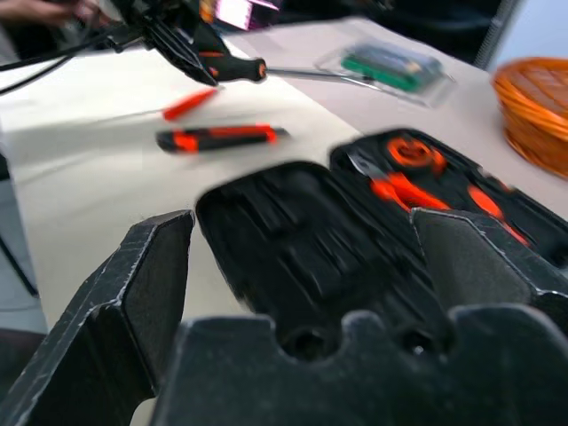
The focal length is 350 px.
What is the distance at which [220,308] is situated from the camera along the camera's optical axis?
9.90 inches

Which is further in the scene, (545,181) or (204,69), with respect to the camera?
(545,181)

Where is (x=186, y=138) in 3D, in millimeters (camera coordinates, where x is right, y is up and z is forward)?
(-103, 80, 381)

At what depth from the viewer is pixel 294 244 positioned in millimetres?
285

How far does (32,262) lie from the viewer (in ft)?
0.89

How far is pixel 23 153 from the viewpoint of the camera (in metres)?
0.37

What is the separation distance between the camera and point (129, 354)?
0.198ft

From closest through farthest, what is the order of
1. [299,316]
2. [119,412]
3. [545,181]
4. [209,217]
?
[119,412]
[299,316]
[209,217]
[545,181]

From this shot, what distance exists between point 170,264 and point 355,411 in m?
0.05

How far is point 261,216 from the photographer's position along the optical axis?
0.30m

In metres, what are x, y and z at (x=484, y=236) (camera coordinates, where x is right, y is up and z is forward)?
(0.040, -0.005, 0.068)

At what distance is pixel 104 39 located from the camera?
314 millimetres

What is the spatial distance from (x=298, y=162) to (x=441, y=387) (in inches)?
12.76

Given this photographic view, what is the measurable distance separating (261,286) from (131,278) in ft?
0.64

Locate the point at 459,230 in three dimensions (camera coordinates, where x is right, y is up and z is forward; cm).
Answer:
(3.9, -0.4, 7.7)

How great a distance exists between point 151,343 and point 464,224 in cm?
6.8

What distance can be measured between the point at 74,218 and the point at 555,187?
0.51 metres

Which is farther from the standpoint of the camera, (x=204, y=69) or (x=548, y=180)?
(x=548, y=180)

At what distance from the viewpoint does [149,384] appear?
0.07m

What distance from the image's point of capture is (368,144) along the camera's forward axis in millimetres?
378

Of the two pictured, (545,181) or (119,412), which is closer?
(119,412)

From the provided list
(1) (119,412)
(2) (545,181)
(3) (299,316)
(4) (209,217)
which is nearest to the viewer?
(1) (119,412)

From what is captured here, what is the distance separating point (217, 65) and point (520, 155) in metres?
0.38
